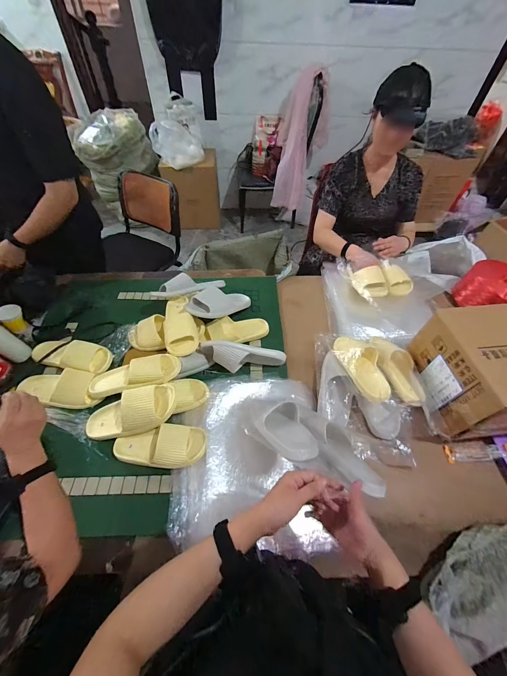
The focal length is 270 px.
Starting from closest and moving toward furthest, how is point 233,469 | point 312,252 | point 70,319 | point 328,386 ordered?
point 233,469 < point 328,386 < point 70,319 < point 312,252

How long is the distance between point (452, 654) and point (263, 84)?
258.6 centimetres

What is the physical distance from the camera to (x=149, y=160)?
6.537 feet

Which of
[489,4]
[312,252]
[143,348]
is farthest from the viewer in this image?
[489,4]

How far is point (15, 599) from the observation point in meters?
0.399

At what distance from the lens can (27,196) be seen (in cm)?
97.9

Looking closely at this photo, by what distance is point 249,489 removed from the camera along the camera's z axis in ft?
2.031

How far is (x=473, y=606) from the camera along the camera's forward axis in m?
0.525

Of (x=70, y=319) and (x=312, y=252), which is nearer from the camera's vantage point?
(x=70, y=319)

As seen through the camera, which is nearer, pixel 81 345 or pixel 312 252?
pixel 81 345

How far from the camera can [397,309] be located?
951 millimetres

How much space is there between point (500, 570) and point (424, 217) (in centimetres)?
238.7

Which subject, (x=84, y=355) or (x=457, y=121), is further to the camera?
(x=457, y=121)

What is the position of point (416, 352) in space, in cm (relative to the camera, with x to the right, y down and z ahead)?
(47.6, 4.1, 78.1)

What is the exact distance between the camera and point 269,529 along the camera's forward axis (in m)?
0.385

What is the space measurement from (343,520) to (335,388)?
367 mm

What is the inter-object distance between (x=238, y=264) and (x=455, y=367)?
0.939 m

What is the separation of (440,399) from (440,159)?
6.669 feet

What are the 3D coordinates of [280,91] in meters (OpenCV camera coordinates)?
(0.185, -1.706, 1.851)

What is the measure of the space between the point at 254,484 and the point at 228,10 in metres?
2.407

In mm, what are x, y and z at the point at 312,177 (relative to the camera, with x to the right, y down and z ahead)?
(484, -1309, 2182)

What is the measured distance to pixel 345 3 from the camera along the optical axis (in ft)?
5.009

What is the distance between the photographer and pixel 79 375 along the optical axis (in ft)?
2.504
